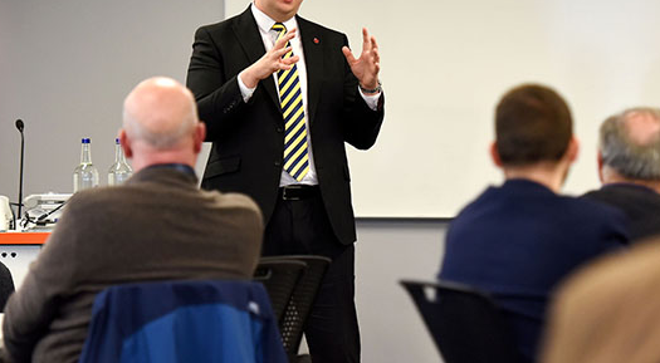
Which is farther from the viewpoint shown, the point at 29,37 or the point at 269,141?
the point at 29,37

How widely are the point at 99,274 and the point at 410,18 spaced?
5787mm

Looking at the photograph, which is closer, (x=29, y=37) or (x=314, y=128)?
(x=314, y=128)

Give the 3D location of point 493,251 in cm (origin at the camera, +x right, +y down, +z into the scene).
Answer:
(34, 15, 426)

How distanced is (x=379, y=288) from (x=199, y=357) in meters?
5.97

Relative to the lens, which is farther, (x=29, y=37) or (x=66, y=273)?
(x=29, y=37)

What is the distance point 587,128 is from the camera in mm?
9777

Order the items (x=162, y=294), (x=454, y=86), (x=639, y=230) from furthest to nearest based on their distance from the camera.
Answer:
(x=454, y=86) > (x=639, y=230) > (x=162, y=294)

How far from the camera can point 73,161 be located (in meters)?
10.8

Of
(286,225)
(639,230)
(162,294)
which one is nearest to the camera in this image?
(162,294)

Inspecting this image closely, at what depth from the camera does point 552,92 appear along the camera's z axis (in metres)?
4.54

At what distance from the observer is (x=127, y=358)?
4.00 m

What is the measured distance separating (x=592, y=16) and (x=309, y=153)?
2.99 meters

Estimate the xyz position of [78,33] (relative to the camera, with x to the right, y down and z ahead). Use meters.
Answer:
(-1.34, -0.79, 10.88)

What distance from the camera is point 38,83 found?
35.7ft

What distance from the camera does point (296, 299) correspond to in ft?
18.6

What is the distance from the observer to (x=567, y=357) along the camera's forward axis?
1.83 m

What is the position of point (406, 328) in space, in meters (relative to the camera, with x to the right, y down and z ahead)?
(0.37, 0.72, 9.99)

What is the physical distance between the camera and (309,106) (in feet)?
24.0

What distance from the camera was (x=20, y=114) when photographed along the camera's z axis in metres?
10.9

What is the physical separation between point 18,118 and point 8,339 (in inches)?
255

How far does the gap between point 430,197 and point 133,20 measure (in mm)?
2009

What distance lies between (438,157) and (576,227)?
564 cm
